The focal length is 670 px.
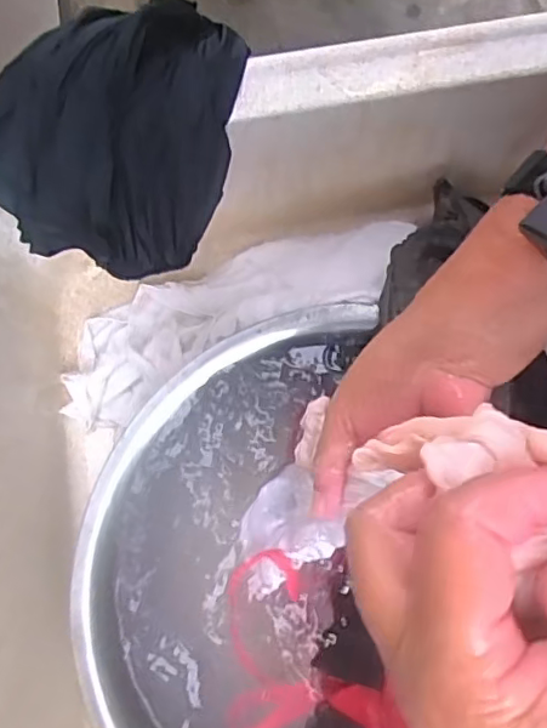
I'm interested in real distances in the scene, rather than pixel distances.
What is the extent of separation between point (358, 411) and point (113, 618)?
28.8 cm

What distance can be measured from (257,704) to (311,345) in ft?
0.887

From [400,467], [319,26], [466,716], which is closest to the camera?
[466,716]

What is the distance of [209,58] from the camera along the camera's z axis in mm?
436

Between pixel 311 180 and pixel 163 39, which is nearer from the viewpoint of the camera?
pixel 163 39

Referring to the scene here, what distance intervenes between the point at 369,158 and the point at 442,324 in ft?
0.841

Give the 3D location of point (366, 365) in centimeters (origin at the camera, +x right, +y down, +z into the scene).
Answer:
(4.7, 0.1, 33.8)

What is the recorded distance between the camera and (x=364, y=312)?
52.0 cm

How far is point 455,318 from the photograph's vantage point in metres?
0.310

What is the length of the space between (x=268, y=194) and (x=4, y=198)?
211mm

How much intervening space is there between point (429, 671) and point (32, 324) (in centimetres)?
49.3

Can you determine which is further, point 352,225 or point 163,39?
point 352,225

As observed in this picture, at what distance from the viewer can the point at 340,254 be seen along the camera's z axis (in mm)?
591

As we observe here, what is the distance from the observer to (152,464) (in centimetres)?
52.3

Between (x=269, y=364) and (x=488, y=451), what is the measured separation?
1.178ft

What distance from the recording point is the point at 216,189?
459 millimetres

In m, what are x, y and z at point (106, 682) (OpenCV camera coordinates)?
(-0.118, 0.225, 0.490)

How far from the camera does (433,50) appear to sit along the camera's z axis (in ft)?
1.454

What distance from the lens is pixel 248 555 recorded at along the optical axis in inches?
20.26

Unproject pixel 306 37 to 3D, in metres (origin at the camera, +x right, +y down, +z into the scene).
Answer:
(0.063, -0.627, 1.274)

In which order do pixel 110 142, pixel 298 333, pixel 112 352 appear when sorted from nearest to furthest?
1. pixel 110 142
2. pixel 298 333
3. pixel 112 352

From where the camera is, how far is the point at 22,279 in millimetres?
549

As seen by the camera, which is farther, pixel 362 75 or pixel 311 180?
pixel 311 180
